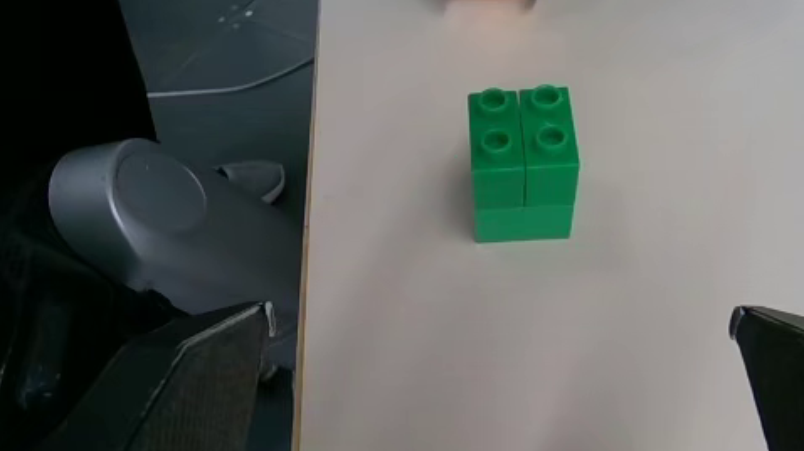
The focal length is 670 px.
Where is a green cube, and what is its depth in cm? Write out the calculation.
Pixel: (550, 148)
Endpoints: (547, 84), (552, 205)
Size in pixels = sqrt((552 - 547)^2 + (205 - 84)^2) = 121 px
Real size ≈ 3.5 cm
Depth = focal length * real size / size in pixels = 670 * 3.5 / 121 = 19.4 cm
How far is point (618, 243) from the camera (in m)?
0.215
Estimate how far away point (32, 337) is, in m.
0.281
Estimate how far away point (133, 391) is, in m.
0.067
